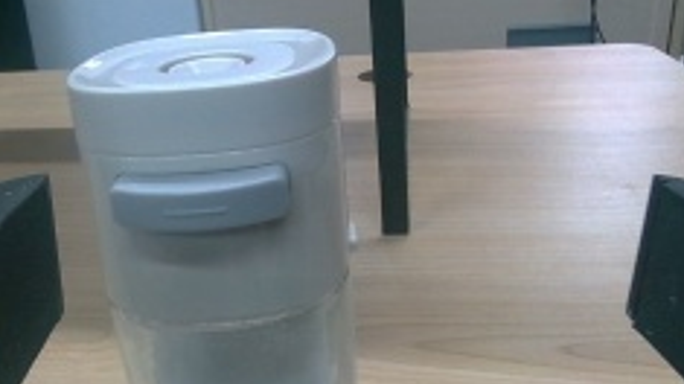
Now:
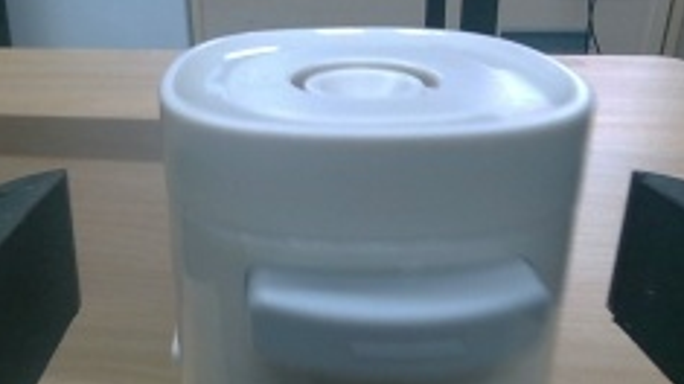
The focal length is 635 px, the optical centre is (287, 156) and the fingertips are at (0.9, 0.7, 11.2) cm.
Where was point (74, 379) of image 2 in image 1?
[71, 327]
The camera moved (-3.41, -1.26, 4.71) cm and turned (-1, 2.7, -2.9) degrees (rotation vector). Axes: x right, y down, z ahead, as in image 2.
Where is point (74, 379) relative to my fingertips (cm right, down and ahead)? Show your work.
Match in image 1: (71, 327)
Lens distortion: small
Without the rotation = (71, 327) rotated by (1, -2.7, 2.9) degrees = (30, 306)
Parallax in y = 306 - 379 = -73 px
Pixels from centre = 306 - 156 = 150 px
Depth = (focal length * move down - pixels from centre * move ahead) / parallax = (635 * (-1.26) - 150 * 4.71) / (-73) = (-800.1 - 706.5) / (-73) = -1506.6 / (-73) = 20.6 cm
Right of the camera = (x - centre x) * depth / focal length = (74 - 287) * 20.6 / 635 = -6.9 cm
Down from the camera = (y - centre y) * depth / focal length = (379 - 156) * 20.6 / 635 = 7.2 cm
Offset = (right, down, depth) - fingertips = (-6.9, 7.2, 20.6) - (0.9, 0.7, 11.2) = (-7.8, 6.5, 9.4) cm
Between the fingers? no
